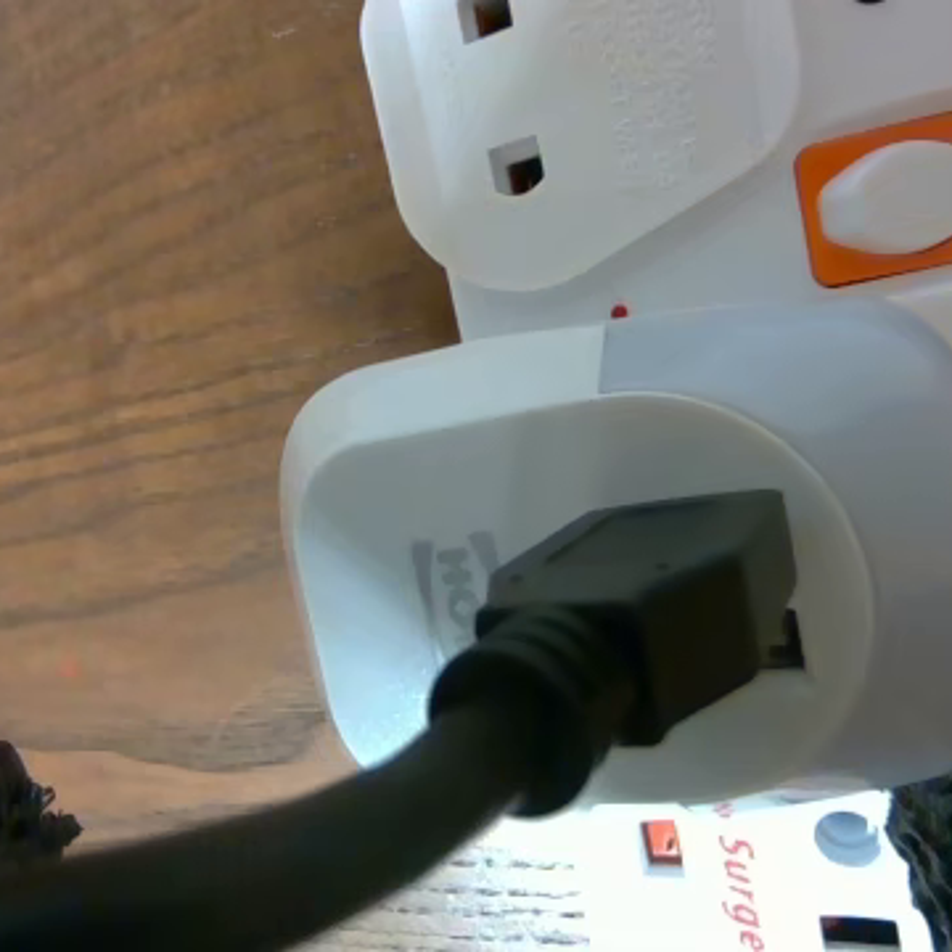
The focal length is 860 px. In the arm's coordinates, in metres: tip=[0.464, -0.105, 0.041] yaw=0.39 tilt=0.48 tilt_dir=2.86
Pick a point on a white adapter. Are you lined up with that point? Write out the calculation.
White adapter: pixel (474, 440)
Going straight down, the gripper lands at: (551, 645)
Gap right in the image ≈ 0.009 m (as if seen from straight overhead; perspective puts the point's pixel left of the landing spot)
Gap up in the image ≈ 0.040 m
Image right, in the arm's axes = (cos(yaw), sin(yaw)) = (cos(0.39), sin(0.39)) = (0.925, 0.380)
Image up, in the arm's axes = (-sin(yaw), cos(yaw)) = (-0.380, 0.925)
Move = gap right × image right + gap up × image up = 0.009 × (0.925, 0.380) + 0.040 × (-0.380, 0.925) = (-0.007, 0.040) m
Goal = tip + move = (0.464, -0.105) + (-0.007, 0.040) = (0.457, -0.065) m
Distance to move = √((-0.007)² + 0.040²) = 0.041 m
Lined up (within 0.02 m)? 0.041 ≥ 0.02, so no
